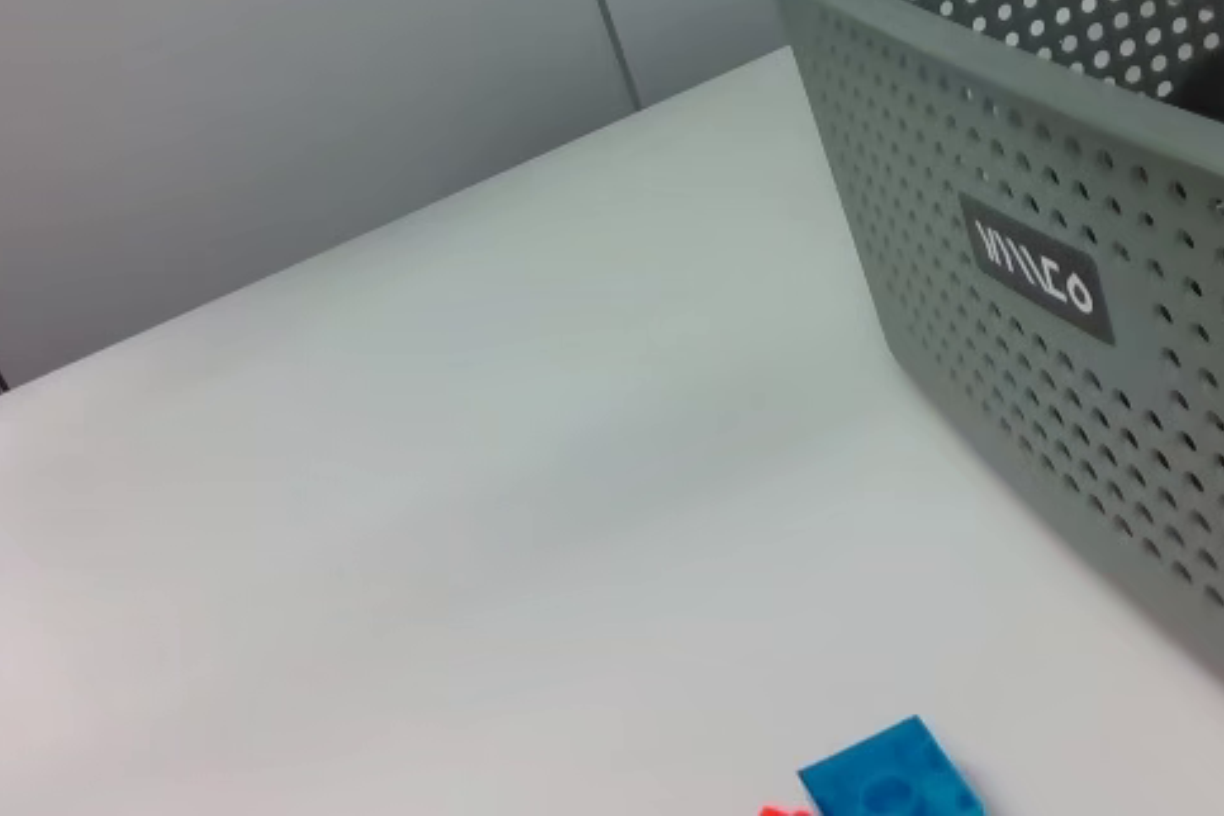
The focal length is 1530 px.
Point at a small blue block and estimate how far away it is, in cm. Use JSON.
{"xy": [890, 776], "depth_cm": 34.3}
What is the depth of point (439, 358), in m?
0.60
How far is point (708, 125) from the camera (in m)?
0.71
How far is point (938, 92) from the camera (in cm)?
34.2
